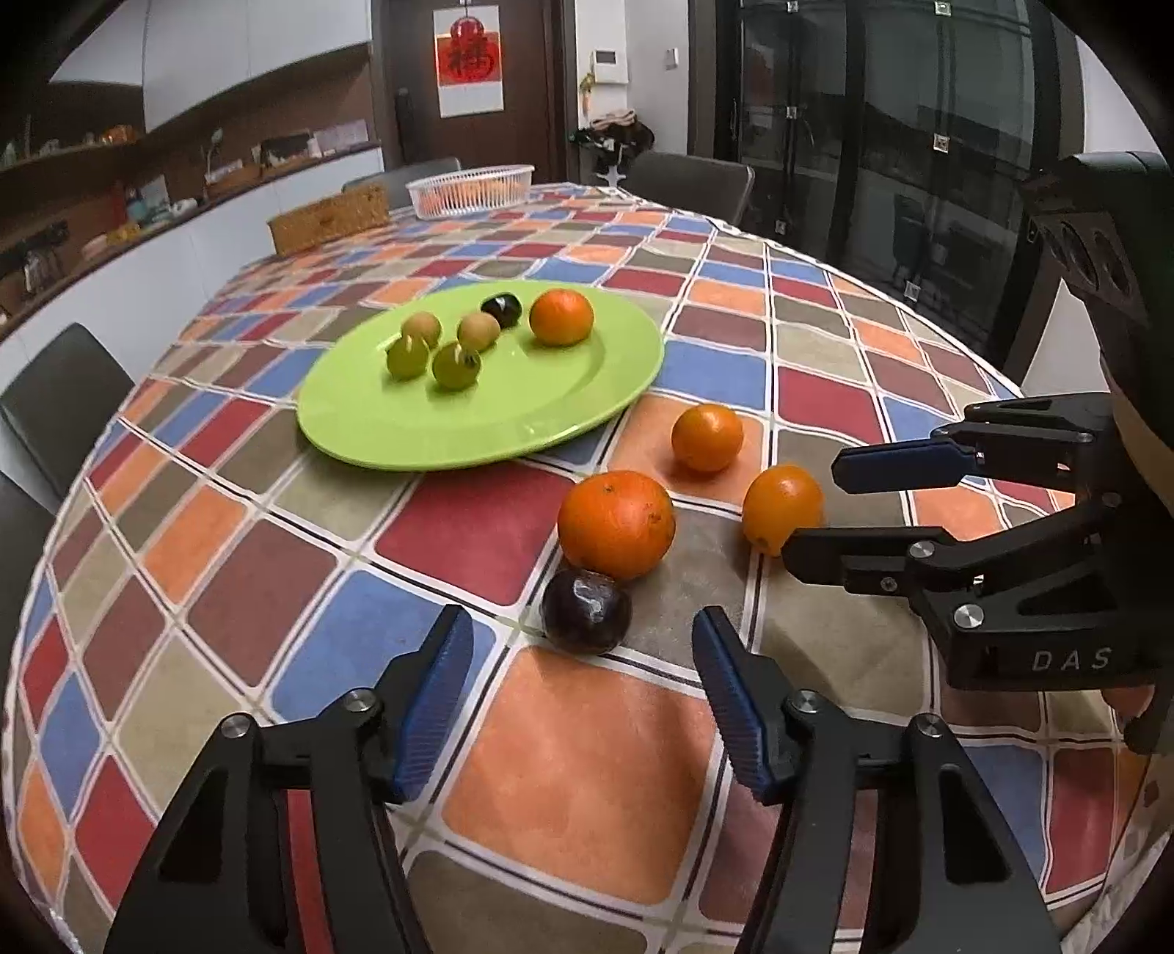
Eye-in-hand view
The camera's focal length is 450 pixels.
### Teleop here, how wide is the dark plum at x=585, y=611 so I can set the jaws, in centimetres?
Around 2.8 cm.

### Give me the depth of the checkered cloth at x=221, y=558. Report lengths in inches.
Around 6.6 in.

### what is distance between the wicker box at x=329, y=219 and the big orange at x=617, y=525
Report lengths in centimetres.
Around 93.5 cm.

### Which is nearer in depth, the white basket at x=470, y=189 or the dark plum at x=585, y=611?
The dark plum.

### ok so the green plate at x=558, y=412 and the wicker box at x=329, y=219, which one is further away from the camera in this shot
The wicker box.

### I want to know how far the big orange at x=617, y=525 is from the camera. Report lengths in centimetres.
Around 14.0 cm.

